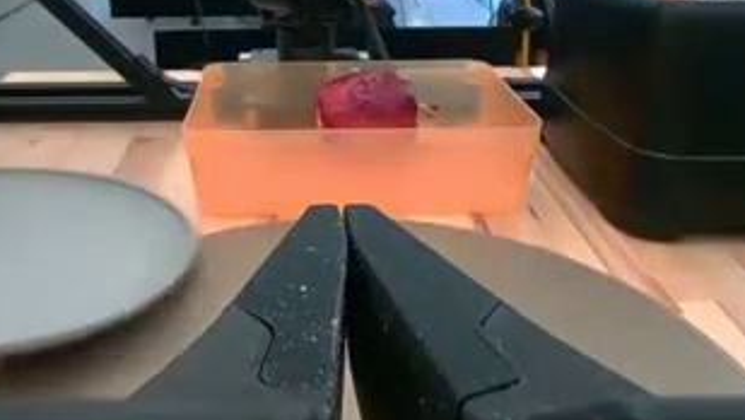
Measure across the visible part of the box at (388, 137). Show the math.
True span ≈ 24.4 cm
Opposite edges: (186, 140), (536, 136)
Span in the image = √((536 - 186)² + (140 - 136)²) = 350 px
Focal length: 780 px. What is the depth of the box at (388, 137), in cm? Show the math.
Distance from the camera = focal length × true span / span in the image = 780 × 24.4 / 350 = 54.4 cm
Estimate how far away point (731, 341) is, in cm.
41.4
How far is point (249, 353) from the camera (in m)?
0.064
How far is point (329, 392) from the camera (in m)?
0.059
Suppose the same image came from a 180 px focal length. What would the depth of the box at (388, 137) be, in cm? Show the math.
Distance from the camera = focal length × true span / span in the image = 180 × 24.4 / 350 = 12.5 cm
